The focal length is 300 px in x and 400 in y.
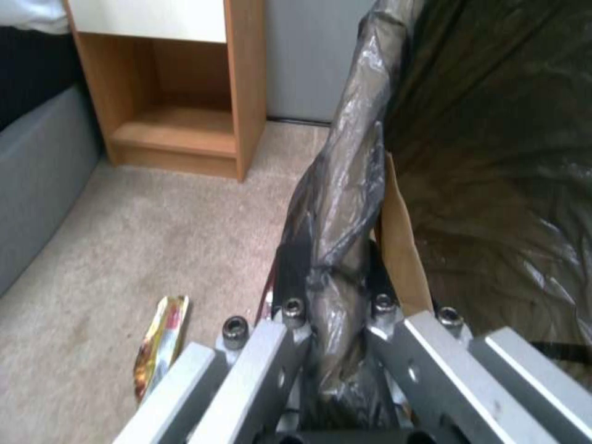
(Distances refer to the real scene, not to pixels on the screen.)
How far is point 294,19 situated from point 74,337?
811 millimetres

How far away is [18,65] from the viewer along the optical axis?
0.579 meters

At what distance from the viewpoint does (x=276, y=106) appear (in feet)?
3.462

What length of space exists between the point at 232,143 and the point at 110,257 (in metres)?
0.373

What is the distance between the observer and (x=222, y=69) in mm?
999

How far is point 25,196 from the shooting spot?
23.18 inches

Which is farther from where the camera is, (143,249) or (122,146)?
(122,146)

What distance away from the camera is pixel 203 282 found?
62.3cm

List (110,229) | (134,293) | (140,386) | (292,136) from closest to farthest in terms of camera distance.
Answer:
(140,386) → (134,293) → (110,229) → (292,136)

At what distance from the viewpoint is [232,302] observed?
59.5 centimetres

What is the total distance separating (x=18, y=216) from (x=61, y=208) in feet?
0.356

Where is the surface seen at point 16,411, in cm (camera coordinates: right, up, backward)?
(-41.3, -20.6, -44.9)

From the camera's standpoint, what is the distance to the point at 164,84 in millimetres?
1052

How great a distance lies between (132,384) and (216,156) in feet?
1.603

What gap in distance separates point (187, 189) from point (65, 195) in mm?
269

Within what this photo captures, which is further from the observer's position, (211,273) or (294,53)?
(294,53)

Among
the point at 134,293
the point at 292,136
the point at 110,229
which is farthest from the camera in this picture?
the point at 292,136

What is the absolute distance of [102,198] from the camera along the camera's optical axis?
0.756 meters

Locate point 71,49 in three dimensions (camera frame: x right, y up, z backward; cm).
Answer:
(-51.9, 30.7, -69.7)

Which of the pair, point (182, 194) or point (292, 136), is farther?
point (292, 136)

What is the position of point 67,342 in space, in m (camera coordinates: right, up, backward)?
(-0.393, -0.151, -0.519)

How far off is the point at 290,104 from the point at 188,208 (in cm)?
46.9

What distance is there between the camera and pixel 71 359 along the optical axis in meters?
0.502
